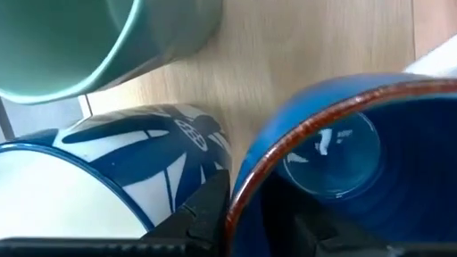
1. You're looking through the wrist camera. How would you move to aim straight at the blue mug @ (88, 180)? (Unit: cm) Return JSON. Positive means right and up.
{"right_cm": -4.7, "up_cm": 1.6}
